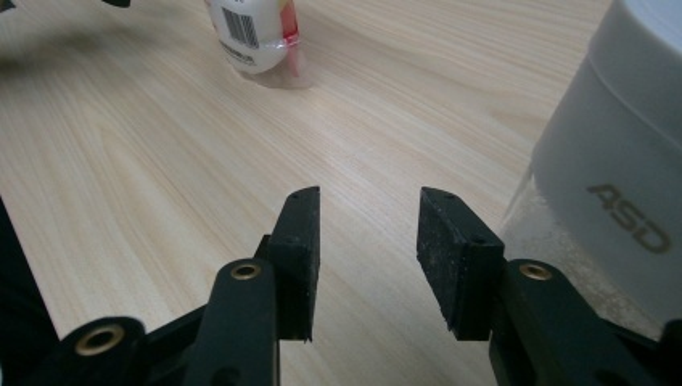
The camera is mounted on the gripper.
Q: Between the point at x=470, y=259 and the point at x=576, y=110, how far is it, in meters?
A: Close to 0.04 meters.
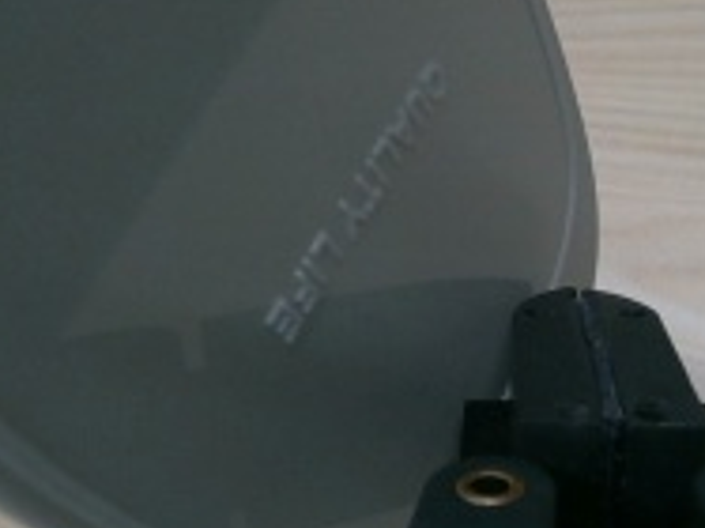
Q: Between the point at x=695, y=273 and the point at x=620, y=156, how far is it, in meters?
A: Close to 0.06 meters.
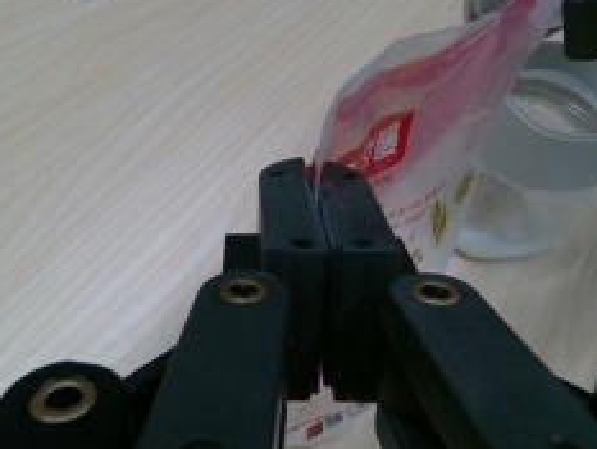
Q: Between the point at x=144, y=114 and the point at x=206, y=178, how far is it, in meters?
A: Close to 0.07 meters.
